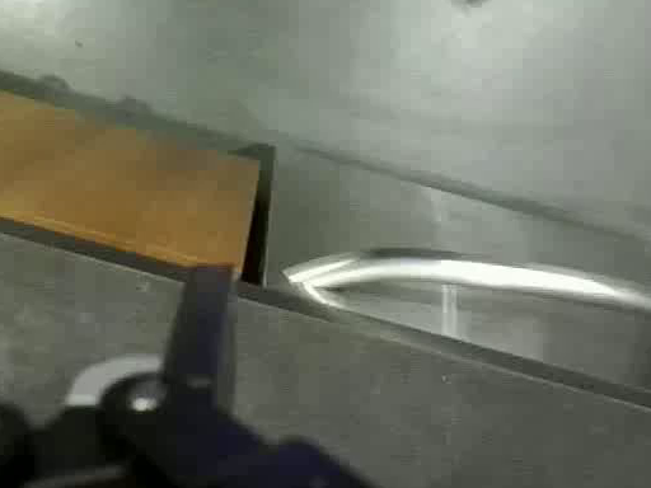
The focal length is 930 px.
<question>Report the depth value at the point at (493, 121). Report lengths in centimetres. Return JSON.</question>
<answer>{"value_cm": 147.7}</answer>
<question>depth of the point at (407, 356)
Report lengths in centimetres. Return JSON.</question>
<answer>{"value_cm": 59.3}</answer>
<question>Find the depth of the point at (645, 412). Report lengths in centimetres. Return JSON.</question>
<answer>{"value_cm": 60.7}</answer>
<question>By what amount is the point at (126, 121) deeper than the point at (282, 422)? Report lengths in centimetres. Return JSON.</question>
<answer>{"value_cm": 85.2}</answer>
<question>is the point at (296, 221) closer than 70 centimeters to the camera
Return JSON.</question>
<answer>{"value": false}</answer>
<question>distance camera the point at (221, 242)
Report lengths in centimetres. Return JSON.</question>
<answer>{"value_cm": 85.5}</answer>
